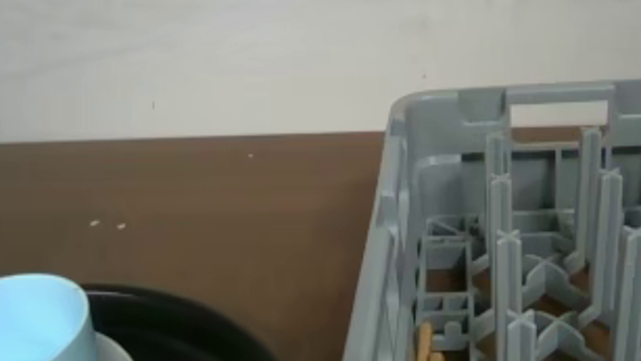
- Is the spot at pixel (328, 205) farther from the camera than the spot at pixel (84, 26), or is it the other way around?
- The spot at pixel (84, 26).
- Range to the spot at pixel (320, 84)? Roughly is fine. Don't use digits.
- Sixty-three centimetres.
- what depth is the spot at pixel (539, 232) at
Roughly is fine. Don't use digits.
- Forty-two centimetres.
